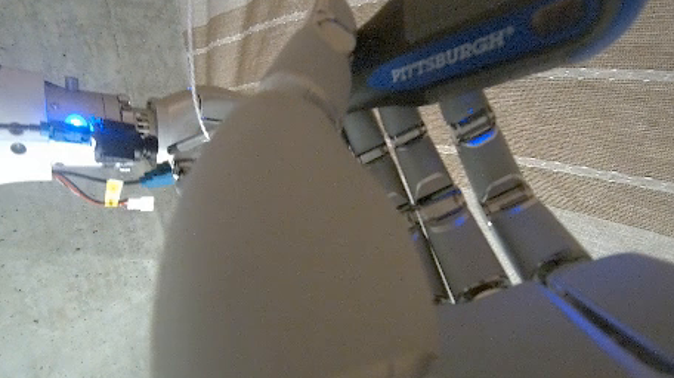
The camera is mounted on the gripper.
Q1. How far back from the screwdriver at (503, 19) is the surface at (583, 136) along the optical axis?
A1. 33.7 centimeters

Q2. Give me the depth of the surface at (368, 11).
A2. 56.8 centimeters

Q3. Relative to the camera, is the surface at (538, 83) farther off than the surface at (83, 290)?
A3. No

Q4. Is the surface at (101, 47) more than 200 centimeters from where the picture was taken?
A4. No

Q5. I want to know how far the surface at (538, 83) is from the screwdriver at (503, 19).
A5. 42.6 centimeters

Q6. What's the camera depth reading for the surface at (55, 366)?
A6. 79.4 centimeters

